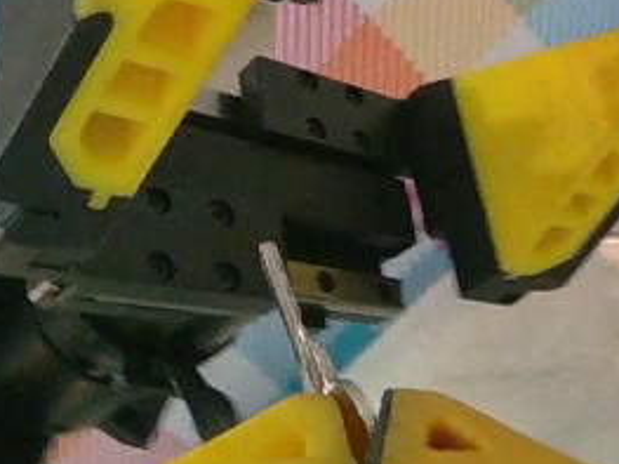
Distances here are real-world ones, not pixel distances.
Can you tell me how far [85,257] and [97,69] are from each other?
4.2 cm

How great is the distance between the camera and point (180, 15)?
14.8cm

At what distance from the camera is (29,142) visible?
0.150m

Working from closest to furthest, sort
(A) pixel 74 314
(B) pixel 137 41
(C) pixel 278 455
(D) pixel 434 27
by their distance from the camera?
(C) pixel 278 455 → (B) pixel 137 41 → (A) pixel 74 314 → (D) pixel 434 27

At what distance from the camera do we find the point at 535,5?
707 millimetres

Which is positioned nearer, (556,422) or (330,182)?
(330,182)

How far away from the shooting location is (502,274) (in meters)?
0.228

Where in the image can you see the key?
(295, 323)

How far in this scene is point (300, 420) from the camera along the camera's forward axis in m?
0.087

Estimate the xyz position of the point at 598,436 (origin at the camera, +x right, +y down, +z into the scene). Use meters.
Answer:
(0.144, 0.101, 0.471)

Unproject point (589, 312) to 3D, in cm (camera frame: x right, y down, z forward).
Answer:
(16.2, 4.5, 53.8)

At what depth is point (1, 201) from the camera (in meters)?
0.162

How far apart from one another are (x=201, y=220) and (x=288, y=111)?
0.149 feet

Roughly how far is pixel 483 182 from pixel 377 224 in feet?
0.097

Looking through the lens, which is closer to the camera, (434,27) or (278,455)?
(278,455)

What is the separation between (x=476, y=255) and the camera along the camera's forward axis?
0.769 feet

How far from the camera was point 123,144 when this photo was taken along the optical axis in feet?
0.525
